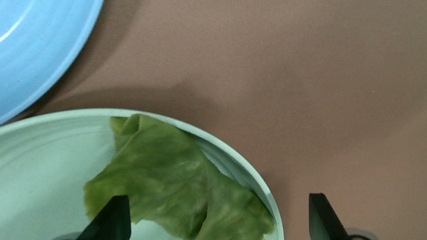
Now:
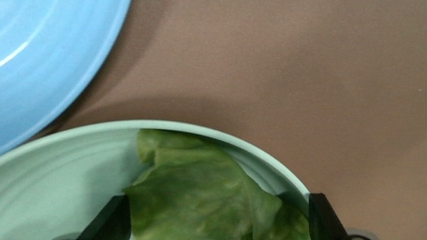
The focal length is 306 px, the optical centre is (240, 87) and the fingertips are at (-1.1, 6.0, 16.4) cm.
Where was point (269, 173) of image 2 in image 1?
[228, 160]
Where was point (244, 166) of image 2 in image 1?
[206, 152]
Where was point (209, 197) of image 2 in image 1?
[173, 178]
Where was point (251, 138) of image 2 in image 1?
[216, 129]
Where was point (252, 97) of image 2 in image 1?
[224, 92]
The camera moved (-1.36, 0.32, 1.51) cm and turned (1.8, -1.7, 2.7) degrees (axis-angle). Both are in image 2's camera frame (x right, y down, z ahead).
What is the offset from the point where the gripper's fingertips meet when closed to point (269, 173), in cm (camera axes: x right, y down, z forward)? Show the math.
In image 1: (228, 160)
Lens distortion: small
Corrected for the turn = (228, 160) rotated by (-1.8, 1.7, -2.7) degrees = (241, 170)
Parallax in x = 241 - 269 = -28 px
Pixels from centre = 241 - 240 = 1 px
Depth = (focal length * move right - pixels from centre * move ahead) / parallax = (306 * (-1.36) - 1 * 1.51) / (-28) = (-416.16 - 1.51) / (-28) = -417.67 / (-28) = 14.9 cm
Right of the camera = (x - centre x) * depth / focal length = (269 - 240) * 14.9 / 306 = 1.4 cm
Down from the camera = (y - centre y) * depth / focal length = (173 - 87) * 14.9 / 306 = 4.2 cm
Offset = (right, down, depth) - fingertips = (1.4, 4.2, 14.9) - (-1.1, 6.0, 16.4) = (2.5, -1.8, -1.5) cm
Between the fingers? no
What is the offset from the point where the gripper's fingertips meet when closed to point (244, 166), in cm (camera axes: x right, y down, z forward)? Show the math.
In image 1: (206, 152)
Lens distortion: small
Corrected for the turn = (206, 152) rotated by (-1.8, 1.7, -2.7) degrees = (218, 163)
Parallax in x = 218 - 244 = -26 px
Pixels from centre = 218 - 240 = -22 px
Depth = (focal length * move right - pixels from centre * move ahead) / parallax = (306 * (-1.36) - (-22) * 1.51) / (-26) = (-416.16 - (-33.22)) / (-26) = -382.94 / (-26) = 14.7 cm
Right of the camera = (x - centre x) * depth / focal length = (244 - 240) * 14.7 / 306 = 0.2 cm
Down from the camera = (y - centre y) * depth / focal length = (166 - 87) * 14.7 / 306 = 3.8 cm
Offset = (right, down, depth) - fingertips = (0.2, 3.8, 14.7) - (-1.1, 6.0, 16.4) = (1.3, -2.2, -1.7) cm
Between the fingers? no
